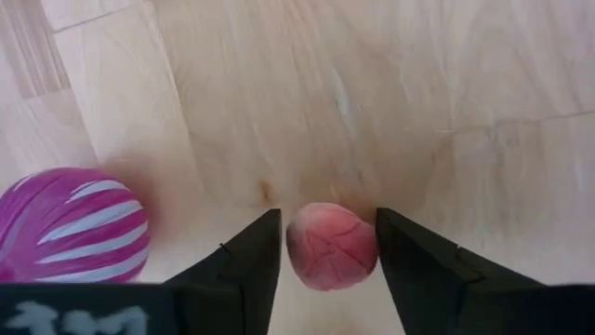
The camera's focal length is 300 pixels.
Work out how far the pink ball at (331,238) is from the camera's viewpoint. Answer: Roughly 0.095 m from the viewpoint.
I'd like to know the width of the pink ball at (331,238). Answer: Best guess: 0.029 m.
